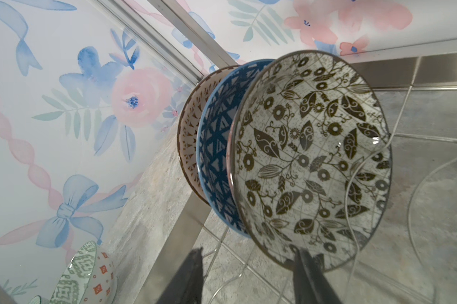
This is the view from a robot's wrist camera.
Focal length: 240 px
Tell me which way, left or right, the TCP should go for the blue-white bowl at column 227, row 96.
Answer:
Left.
Tell me which way, left or right, the TCP should go for the pale green patterned bowl at column 83, row 294.
Answer:
Left.
Is the gripper going to be short of the pale green patterned bowl at column 83, row 294 even after moving 8 cm in the direction it points? Yes or no?
Answer:
Yes.
wrist camera: gripper needs up or down to point at the blue-white bowl at column 227, row 96?
Answer:
Up.
How far should the end effector advance along its axis to be level with the blue-white bowl at column 227, row 96?
Answer:
8.4 cm.
